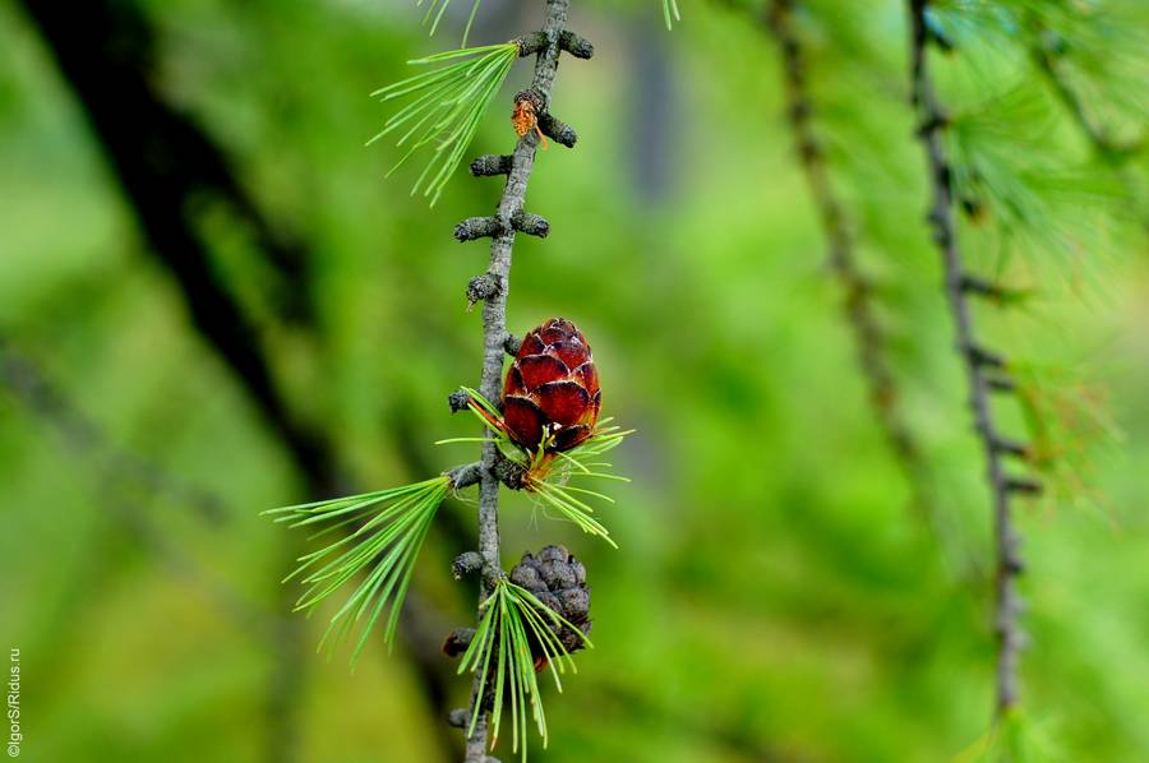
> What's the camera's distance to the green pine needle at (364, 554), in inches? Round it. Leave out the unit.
9
